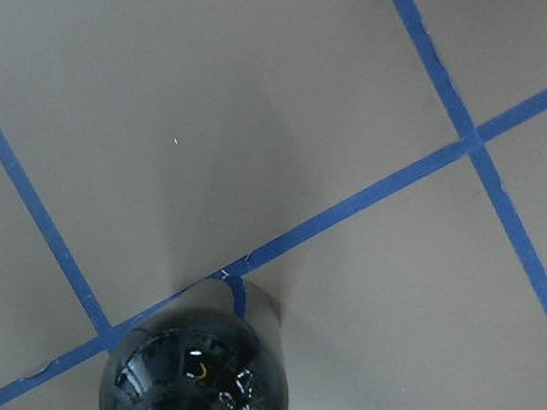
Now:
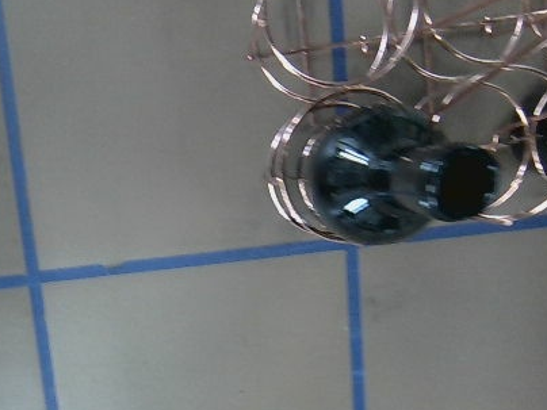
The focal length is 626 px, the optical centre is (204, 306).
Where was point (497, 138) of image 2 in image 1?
out of view
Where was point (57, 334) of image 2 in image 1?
[527, 203]
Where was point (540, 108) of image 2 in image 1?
out of view
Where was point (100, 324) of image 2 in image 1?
out of view
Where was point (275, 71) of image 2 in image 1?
out of view
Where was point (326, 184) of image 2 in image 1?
out of view
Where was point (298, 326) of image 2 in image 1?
out of view
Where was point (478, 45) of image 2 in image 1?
out of view
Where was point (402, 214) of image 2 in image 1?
out of view
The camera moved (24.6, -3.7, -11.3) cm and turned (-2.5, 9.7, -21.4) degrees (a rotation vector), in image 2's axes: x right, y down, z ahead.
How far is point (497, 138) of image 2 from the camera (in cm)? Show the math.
Match in image 1: out of view, so can't triangulate
Depth ≈ 45.5 cm
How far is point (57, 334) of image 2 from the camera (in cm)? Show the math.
Match in image 1: (527, 203)
Lens distortion: small
With the camera's turn undone = (527, 203) rotated by (2.5, -9.7, 21.4) degrees = (424, 282)
Disparity in x = 424 − 57 = 367 px
Pixels from centre = 424 − 204 = 220 px
Depth = (focal length × move right − pixels from centre × move ahead) ÷ disparity = (626 × 24.6 − 220 × (-11.3)) ÷ 367 = (15399.6 − (-2486)) ÷ 367 = 17885.6 ÷ 367 = 48.7 cm
